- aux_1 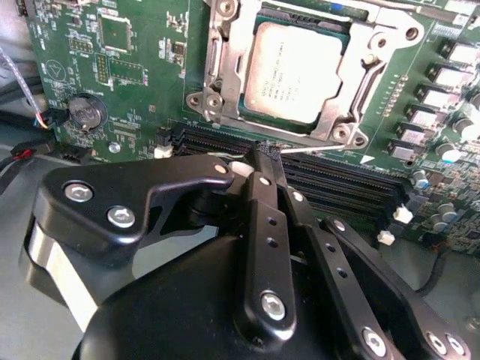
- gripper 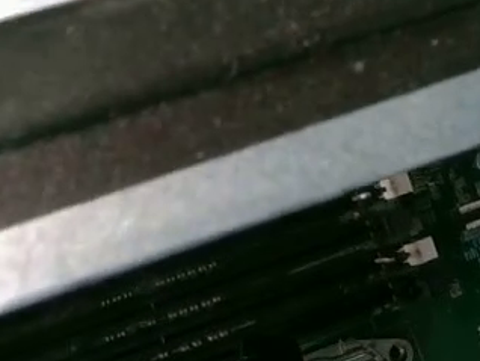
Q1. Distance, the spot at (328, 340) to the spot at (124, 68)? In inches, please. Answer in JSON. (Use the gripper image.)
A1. {"estimate_in": 6.4}

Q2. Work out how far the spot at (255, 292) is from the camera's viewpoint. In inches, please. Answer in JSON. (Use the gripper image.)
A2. {"estimate_in": 7.3}

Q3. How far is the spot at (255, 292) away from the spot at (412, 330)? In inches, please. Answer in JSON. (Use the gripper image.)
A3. {"estimate_in": 2.0}

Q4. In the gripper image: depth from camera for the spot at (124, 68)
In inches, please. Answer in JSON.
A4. {"estimate_in": 1.6}

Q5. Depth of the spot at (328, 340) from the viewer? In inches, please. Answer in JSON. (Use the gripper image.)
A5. {"estimate_in": 7.4}

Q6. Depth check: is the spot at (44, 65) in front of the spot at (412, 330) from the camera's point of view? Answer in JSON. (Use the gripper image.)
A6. {"estimate": true}

